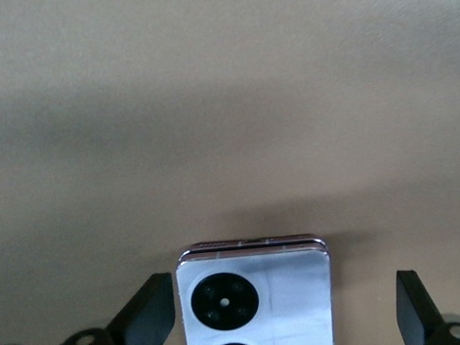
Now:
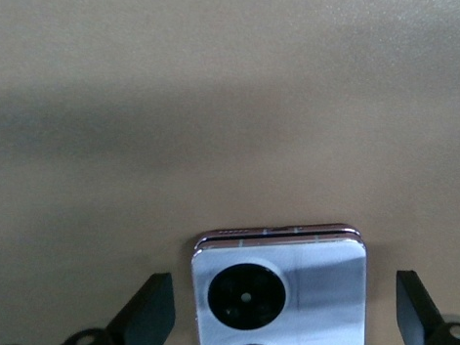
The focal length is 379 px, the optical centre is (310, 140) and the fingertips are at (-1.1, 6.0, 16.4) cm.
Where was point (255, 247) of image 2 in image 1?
[230, 258]
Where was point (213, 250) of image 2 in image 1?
[194, 262]
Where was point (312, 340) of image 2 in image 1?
[285, 338]
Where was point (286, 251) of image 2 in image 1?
[257, 260]
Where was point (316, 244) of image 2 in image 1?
[284, 254]
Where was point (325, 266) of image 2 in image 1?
[293, 273]
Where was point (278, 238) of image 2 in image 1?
[251, 250]
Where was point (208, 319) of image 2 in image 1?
[192, 322]
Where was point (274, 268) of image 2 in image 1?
[248, 276]
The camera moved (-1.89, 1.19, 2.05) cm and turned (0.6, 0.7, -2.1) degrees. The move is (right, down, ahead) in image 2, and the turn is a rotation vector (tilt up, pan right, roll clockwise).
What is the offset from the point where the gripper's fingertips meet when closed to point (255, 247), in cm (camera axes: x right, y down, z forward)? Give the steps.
In image 1: (230, 258)
Lens distortion: small
With the camera's turn undone = (230, 258) rotated by (-0.6, -0.7, 2.1) degrees = (221, 260)
Disparity in x = 221 - 255 = -34 px
Pixels from centre = 221 - 310 = -89 px
Depth = (focal length × move right - pixels from centre × move ahead) / disparity = (379 × (-1.89) - (-89) × 2.05) / (-34) = (-716.31 - (-182.45)) / (-34) = -533.86 / (-34) = 15.7 cm
Right of the camera = (x - centre x) × depth / focal length = (255 - 310) × 15.7 / 379 = -2.3 cm
Down from the camera = (y - centre y) × depth / focal length = (247 - 140) × 15.7 / 379 = 4.4 cm
Offset = (right, down, depth) - fingertips = (-2.3, 4.4, 15.7) - (-1.1, 6.0, 16.4) = (-1.2, -1.6, -0.7) cm
Between the fingers? maybe
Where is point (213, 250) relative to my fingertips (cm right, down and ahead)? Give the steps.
In image 1: (194, 262)
Lens distortion: small
With the camera's turn undone = (194, 262) rotated by (-0.6, -0.7, 2.1) degrees = (184, 262)
Disparity in x = 184 - 213 = -29 px
Pixels from centre = 184 - 310 = -126 px
Depth = (focal length × move right - pixels from centre × move ahead) / disparity = (379 × (-1.89) - (-126) × 2.05) / (-29) = (-716.31 - (-258.3)) / (-29) = -458.01 / (-29) = 15.8 cm
Right of the camera = (x - centre x) × depth / focal length = (213 - 310) × 15.8 / 379 = -4.0 cm
Down from the camera = (y - centre y) × depth / focal length = (250 - 140) × 15.8 / 379 = 4.6 cm
Offset = (right, down, depth) - fingertips = (-4.0, 4.6, 15.8) - (-1.1, 6.0, 16.4) = (-2.9, -1.4, -0.6) cm
Between the fingers? maybe
